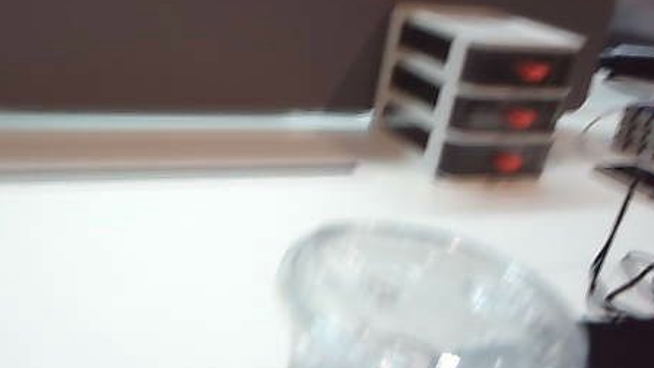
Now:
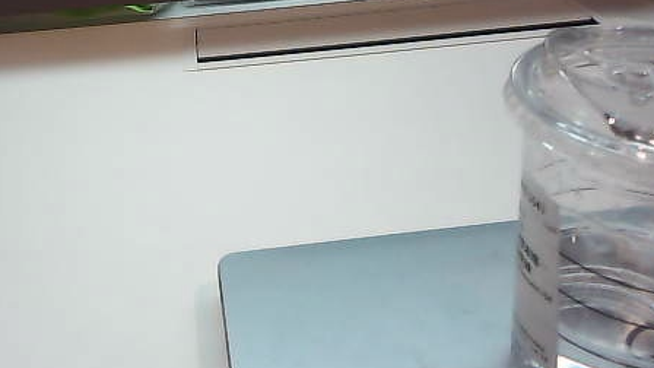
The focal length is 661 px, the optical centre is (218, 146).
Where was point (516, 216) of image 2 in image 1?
[283, 367]
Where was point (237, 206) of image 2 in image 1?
[6, 356]
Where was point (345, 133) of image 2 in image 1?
[129, 270]
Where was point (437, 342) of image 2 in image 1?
out of view
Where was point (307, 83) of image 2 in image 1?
[94, 212]
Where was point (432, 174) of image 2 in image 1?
[210, 319]
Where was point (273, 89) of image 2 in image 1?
[59, 216]
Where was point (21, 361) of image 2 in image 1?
out of view
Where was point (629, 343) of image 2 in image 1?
out of view
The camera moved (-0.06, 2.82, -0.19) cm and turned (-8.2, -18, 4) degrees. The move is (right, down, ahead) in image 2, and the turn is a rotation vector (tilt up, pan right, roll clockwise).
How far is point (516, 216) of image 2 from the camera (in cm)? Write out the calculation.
In image 1: (283, 367)
Lens distortion: small
With the camera's turn undone = (283, 367) rotated by (8.2, 18, -4) degrees = (514, 267)
Disparity in y = 267 - 216 = 51 px
Pixels from centre = 267 - 146 = 121 px
Depth = (focal length * move down - pixels from centre * move ahead) / disparity = (661 * 2.82 - 121 * (-0.19)) / 51 = (1864.02 - (-22.99)) / 51 = 1887.01 / 51 = 37.0 cm
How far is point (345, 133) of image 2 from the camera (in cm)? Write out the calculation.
In image 1: (129, 270)
Lens distortion: small
With the camera's turn undone = (129, 270) rotated by (8.2, 18, -4) degrees = (344, 173)
Disparity in y = 173 - 133 = 40 px
Pixels from centre = 173 - 146 = 27 px
Depth = (focal length * move down - pixels from centre * move ahead) / disparity = (661 * 2.82 - 27 * (-0.19)) / 40 = (1864.02 - (-5.13)) / 40 = 1869.15 / 40 = 46.7 cm
